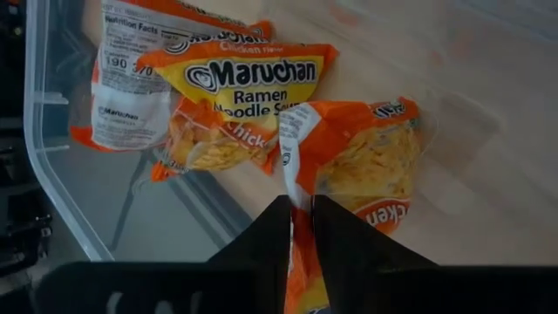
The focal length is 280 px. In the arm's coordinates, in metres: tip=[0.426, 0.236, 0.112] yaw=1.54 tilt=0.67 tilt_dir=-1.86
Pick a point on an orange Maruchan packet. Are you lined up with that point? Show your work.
Orange Maruchan packet: pixel (357, 161)
Where the gripper would land if lowered straight down: (392, 163)
Error right in the picture ≈ 0.009 m (as if seen from straight overhead; perspective puts the point's pixel left of the landing spot)
Error up in the picture ≈ 0.016 m
Picture right, in the arm's axes = (cos(yaw), sin(yaw)) = (cos(1.54), sin(1.54)) = (0.031, 1.000)
Picture up, in the arm's axes = (-sin(yaw), cos(yaw)) = (-1.000, 0.031)
Move = error right × picture right + error up × picture up = 0.009 × (0.031, 1.000) + 0.016 × (-1.000, 0.031) = (-0.016, 0.009) m
Goal = tip + move = (0.426, 0.236) + (-0.016, 0.009) = (0.410, 0.245) m
Length of the move = √((-0.016)² + 0.009²) = 0.018 m
Lined up (within 0.02 m)? 0.018 < 0.02, so yes
